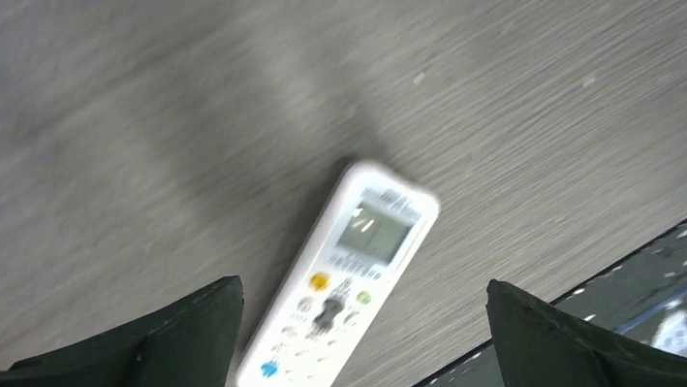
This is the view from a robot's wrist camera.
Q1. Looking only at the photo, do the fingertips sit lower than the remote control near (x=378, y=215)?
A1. yes

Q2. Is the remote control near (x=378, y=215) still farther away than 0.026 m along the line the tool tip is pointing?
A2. yes

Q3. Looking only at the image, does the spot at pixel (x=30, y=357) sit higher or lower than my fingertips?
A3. lower

